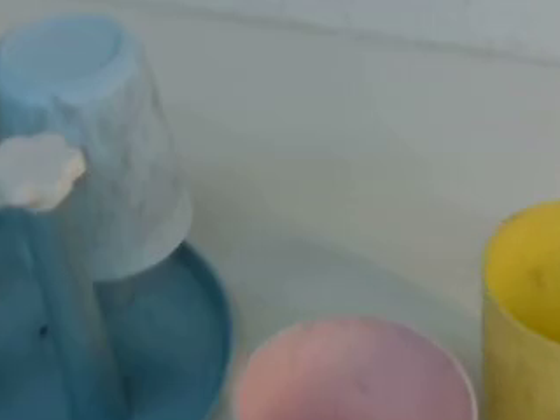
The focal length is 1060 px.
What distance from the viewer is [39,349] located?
459mm

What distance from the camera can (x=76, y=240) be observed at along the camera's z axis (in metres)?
0.37

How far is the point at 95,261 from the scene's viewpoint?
0.41 metres

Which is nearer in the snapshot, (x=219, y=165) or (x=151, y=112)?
(x=151, y=112)

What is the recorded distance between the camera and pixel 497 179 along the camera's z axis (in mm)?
534

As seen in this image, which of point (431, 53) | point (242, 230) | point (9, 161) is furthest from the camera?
point (431, 53)

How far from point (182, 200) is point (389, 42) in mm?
238

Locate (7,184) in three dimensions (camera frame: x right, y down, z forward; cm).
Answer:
(-8.6, -0.8, 33.5)

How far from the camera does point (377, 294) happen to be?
482 millimetres

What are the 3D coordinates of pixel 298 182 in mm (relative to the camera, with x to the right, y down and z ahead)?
(9, -14, 540)

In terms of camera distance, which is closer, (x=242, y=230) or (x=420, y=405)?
(x=420, y=405)

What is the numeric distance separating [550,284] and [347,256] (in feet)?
0.36

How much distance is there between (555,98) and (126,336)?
0.27 m

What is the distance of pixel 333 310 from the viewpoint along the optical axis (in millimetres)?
477

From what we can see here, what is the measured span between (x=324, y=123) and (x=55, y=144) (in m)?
0.24

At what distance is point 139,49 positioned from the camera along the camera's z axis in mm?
389

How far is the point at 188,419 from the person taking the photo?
0.43 m

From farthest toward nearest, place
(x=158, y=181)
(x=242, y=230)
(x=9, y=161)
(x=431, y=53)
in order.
(x=431, y=53) > (x=242, y=230) > (x=158, y=181) > (x=9, y=161)

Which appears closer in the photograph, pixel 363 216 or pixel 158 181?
pixel 158 181

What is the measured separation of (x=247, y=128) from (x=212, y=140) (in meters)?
0.02

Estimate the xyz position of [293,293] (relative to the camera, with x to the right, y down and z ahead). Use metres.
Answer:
(0.006, 0.038, 0.485)

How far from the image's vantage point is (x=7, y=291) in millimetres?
485

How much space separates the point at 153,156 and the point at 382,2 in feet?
0.93
